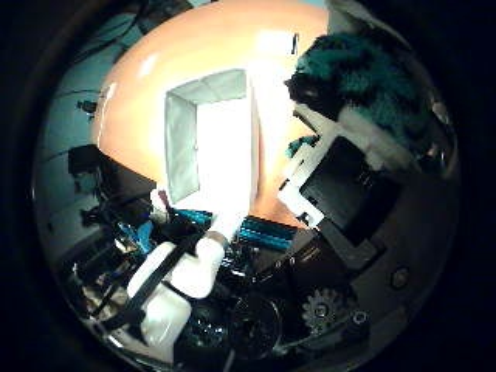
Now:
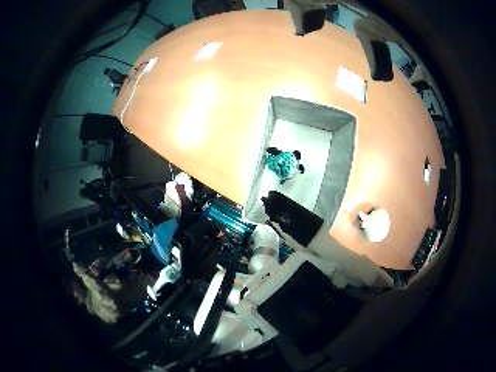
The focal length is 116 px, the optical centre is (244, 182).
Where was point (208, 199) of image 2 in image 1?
hidden
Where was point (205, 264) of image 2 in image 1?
hidden
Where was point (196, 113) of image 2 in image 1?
[144, 124]
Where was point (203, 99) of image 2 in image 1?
[147, 110]
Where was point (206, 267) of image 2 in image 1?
hidden
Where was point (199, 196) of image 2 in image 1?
hidden
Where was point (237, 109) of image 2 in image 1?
hidden
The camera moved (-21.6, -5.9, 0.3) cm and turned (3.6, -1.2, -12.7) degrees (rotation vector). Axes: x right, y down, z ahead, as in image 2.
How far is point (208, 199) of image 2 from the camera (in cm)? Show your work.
Same point in image 1: hidden, so can't triangulate
Depth ≈ 115.5 cm
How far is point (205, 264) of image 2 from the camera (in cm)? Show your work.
Same point in image 1: hidden, so can't triangulate
Depth ≈ 106.8 cm
